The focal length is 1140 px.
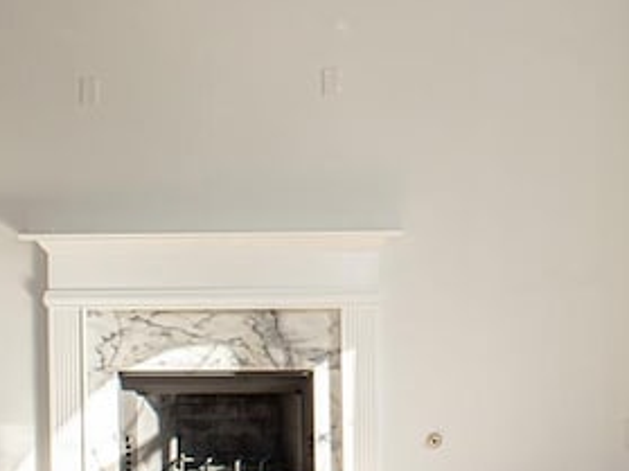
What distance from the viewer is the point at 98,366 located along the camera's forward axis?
5182 millimetres

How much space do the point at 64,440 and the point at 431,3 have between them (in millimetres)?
2568

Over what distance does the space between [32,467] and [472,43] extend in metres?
2.79

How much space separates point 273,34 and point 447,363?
170cm

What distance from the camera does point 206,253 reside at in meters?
5.10

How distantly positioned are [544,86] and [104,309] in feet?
7.32

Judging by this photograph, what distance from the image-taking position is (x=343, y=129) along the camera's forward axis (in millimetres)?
5211

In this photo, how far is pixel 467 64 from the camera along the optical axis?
5193mm

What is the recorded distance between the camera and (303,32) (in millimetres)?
5205

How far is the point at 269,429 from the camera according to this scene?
5225 millimetres

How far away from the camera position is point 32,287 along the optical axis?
209 inches

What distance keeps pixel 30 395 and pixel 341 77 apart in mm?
2031

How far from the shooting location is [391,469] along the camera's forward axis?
5.23 metres

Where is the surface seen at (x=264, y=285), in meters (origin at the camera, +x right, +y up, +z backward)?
(-0.22, -0.22, -5.09)

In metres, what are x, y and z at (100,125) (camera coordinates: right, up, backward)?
(-0.99, 0.51, -5.27)

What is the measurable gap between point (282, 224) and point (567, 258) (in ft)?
4.28

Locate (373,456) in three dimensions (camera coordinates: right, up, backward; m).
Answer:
(0.26, -0.97, -5.12)

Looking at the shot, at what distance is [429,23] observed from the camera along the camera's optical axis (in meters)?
5.19
